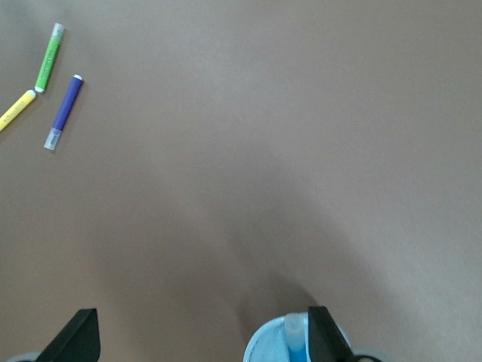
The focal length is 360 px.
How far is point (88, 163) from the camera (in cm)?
54.7
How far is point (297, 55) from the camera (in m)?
0.456
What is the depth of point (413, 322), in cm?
34.0
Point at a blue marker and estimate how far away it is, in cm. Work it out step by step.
Pixel: (76, 81)
Opposite edges: (48, 148), (79, 75)
Size in the image = √((79 - 48)² + (148 - 75)²) = 79 px
Physical size ≈ 13.1 cm
Distance = focal length · physical size / size in the image = 360 · 13.1 / 79 = 59.7 cm
